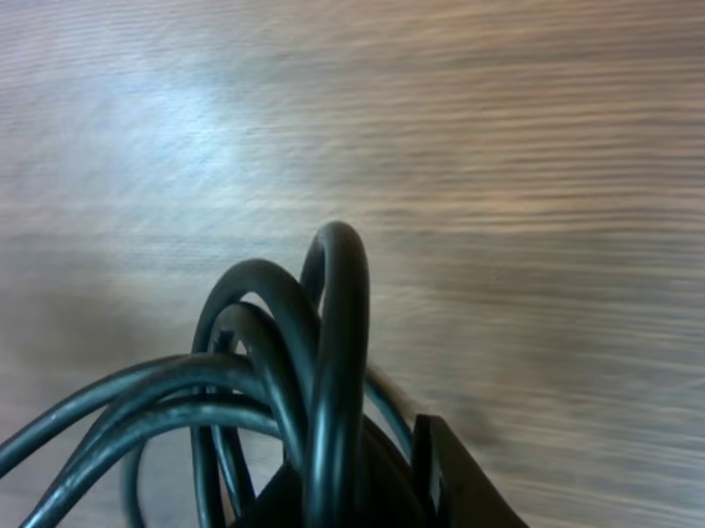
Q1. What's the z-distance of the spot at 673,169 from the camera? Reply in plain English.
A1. The distance between the lens and the spot at 673,169 is 13 cm.

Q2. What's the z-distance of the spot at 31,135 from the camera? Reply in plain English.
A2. The distance between the lens and the spot at 31,135 is 20 cm.

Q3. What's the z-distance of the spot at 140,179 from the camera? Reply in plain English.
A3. The distance between the lens and the spot at 140,179 is 19 cm.

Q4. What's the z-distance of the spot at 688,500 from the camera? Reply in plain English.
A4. The distance between the lens and the spot at 688,500 is 14 cm.

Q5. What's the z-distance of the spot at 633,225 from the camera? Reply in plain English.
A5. The distance between the lens and the spot at 633,225 is 14 cm.

